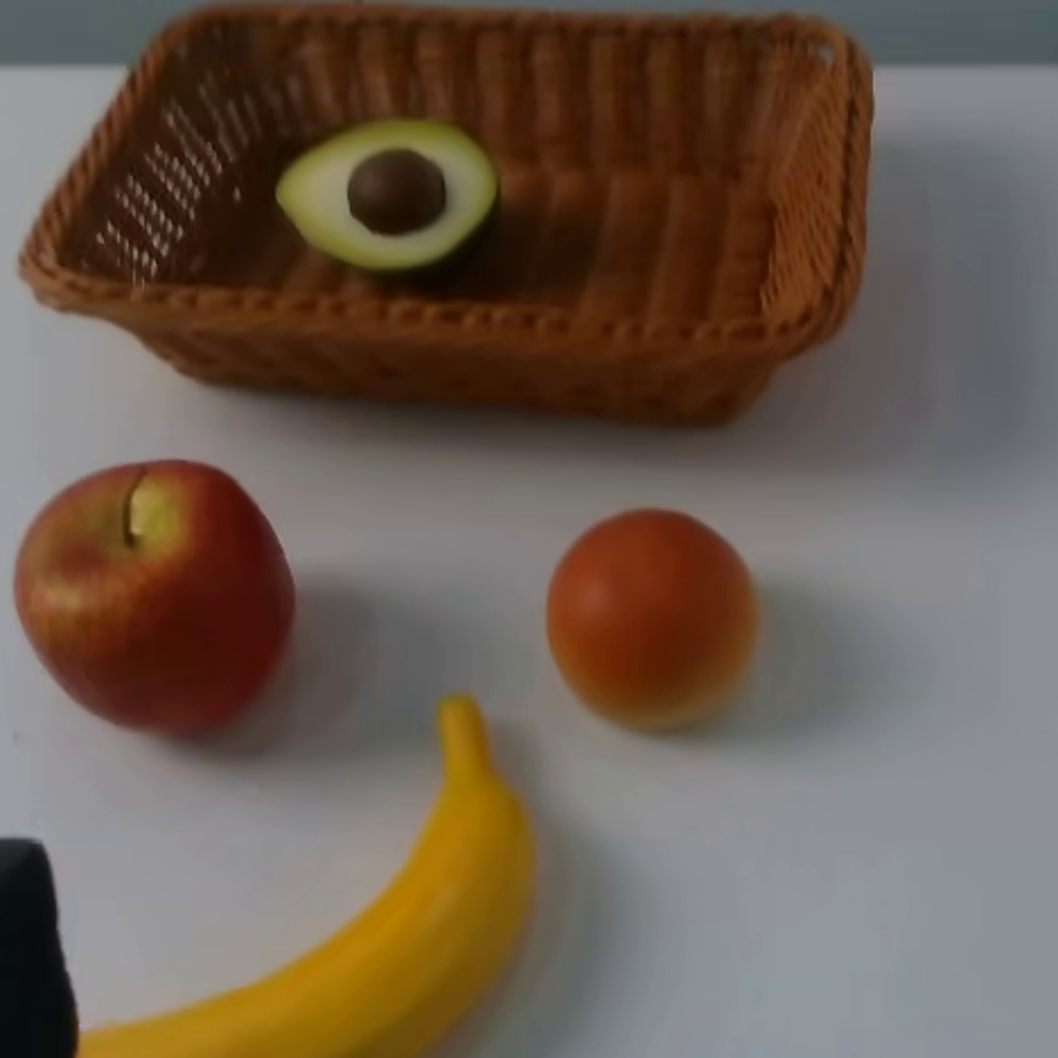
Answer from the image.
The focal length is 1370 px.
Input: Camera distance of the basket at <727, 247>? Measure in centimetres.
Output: Depth: 56.7 centimetres.
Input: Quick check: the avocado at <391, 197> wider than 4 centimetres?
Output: Yes
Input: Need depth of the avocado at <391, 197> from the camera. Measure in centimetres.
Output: Roughly 53.9 centimetres from the viewpoint.
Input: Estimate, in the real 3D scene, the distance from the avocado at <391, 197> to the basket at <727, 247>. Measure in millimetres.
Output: About 139 millimetres.
